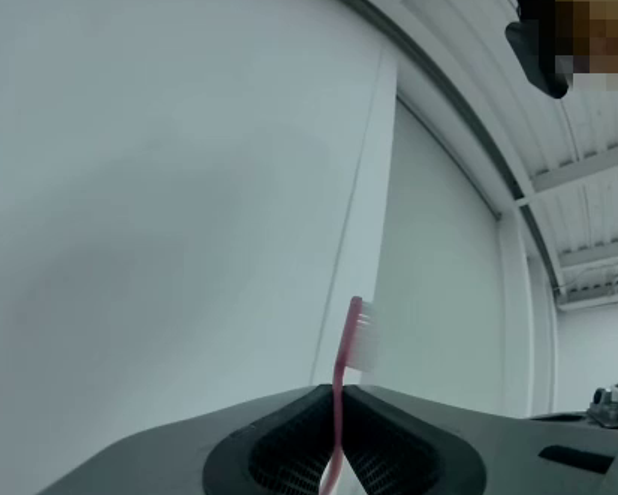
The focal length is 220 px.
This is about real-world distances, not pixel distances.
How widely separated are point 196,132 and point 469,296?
4.117ft

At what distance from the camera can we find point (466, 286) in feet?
3.213

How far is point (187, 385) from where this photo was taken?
0.694ft

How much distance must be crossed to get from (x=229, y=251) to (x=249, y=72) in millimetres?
370

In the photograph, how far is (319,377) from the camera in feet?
0.941

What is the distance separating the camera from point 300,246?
0.338 m

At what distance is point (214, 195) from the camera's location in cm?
29.7

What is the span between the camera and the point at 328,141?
44.2 centimetres

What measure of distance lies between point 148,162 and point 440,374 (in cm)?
102.8

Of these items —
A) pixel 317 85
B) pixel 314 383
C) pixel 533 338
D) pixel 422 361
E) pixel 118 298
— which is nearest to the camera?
pixel 118 298

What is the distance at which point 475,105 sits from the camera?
111.7 cm

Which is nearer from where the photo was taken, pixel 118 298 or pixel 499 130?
pixel 118 298

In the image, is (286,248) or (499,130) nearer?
(286,248)

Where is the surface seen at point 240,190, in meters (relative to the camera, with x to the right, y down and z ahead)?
(-0.098, -0.082, 0.317)

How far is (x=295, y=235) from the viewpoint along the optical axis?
0.340m

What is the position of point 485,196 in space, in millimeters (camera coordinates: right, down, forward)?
(1435, -461, 1548)

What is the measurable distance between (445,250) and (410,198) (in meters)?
0.303

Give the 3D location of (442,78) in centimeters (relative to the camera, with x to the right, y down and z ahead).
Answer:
(80.7, -110.5, 114.2)

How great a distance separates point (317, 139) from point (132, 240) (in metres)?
0.355

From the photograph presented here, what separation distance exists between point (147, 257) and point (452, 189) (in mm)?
1473

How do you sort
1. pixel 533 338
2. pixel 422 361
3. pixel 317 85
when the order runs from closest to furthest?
pixel 317 85 < pixel 422 361 < pixel 533 338

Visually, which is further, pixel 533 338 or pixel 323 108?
pixel 533 338

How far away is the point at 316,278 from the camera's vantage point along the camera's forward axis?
0.335 meters
